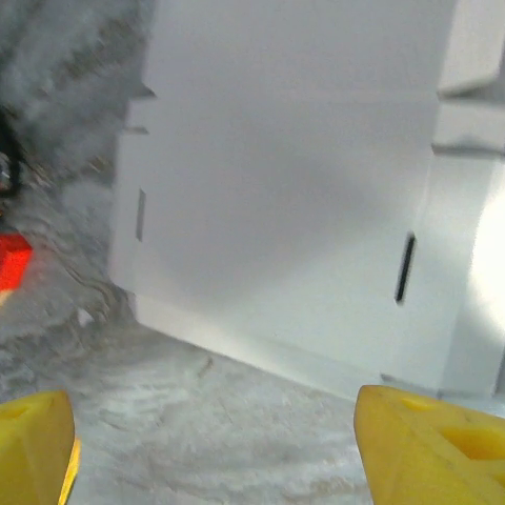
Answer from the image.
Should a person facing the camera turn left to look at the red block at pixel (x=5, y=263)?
no
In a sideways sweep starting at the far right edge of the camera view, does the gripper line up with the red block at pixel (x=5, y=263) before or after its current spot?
after
